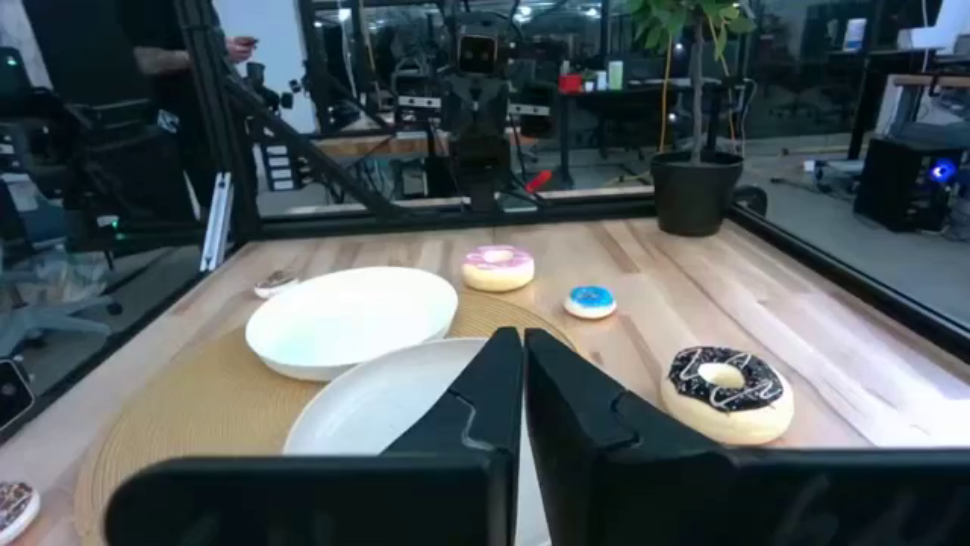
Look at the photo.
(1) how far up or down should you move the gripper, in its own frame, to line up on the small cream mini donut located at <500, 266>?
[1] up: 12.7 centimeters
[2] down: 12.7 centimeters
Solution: [2] down: 12.7 centimeters
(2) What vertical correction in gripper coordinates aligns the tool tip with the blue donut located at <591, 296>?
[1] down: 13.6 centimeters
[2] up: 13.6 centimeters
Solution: [1] down: 13.6 centimeters
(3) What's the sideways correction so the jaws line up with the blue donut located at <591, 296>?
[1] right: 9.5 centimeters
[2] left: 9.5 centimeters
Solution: [1] right: 9.5 centimeters
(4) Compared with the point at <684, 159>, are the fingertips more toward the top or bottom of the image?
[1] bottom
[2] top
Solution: [1] bottom
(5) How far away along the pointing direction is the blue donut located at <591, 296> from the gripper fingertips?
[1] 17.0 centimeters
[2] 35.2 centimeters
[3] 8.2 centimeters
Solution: [2] 35.2 centimeters
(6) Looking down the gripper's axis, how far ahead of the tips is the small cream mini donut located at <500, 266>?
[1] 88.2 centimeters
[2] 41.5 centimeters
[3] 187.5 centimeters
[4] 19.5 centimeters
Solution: [2] 41.5 centimeters
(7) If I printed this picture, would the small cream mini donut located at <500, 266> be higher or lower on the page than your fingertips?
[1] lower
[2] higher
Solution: [2] higher
